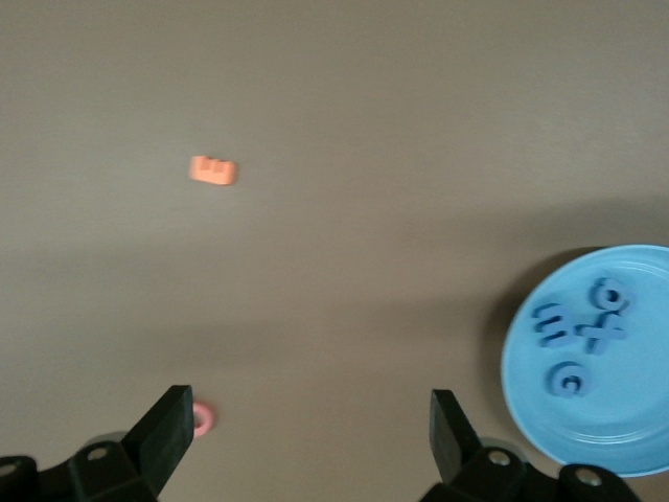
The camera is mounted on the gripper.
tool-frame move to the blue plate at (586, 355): right: 225 millimetres, then down: 40 millimetres, then forward: 180 millimetres
